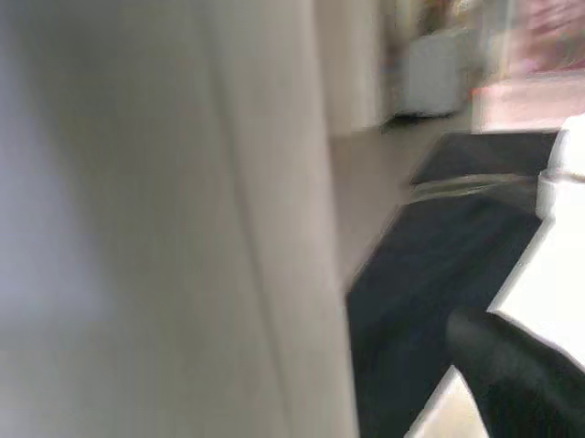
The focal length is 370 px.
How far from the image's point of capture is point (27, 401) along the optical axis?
8.4cm

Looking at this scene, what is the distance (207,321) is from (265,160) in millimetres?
73

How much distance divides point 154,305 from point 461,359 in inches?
4.36

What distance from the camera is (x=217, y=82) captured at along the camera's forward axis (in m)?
0.15

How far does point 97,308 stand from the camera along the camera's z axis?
13.7 centimetres

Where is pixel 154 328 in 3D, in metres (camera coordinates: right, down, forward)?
(-0.054, 0.045, 0.147)

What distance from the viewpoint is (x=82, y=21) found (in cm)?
12.2

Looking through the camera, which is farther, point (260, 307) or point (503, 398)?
point (260, 307)

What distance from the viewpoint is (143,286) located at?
14.4 cm

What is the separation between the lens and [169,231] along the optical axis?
146 mm

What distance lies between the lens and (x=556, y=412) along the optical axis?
0.226ft

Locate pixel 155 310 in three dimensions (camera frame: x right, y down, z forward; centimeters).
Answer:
(-5.3, 3.8, 14.6)

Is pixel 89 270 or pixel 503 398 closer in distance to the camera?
pixel 503 398

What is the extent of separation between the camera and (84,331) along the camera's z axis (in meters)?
0.14

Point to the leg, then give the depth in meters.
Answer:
(164,219), 0.145 meters

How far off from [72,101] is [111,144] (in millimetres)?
18
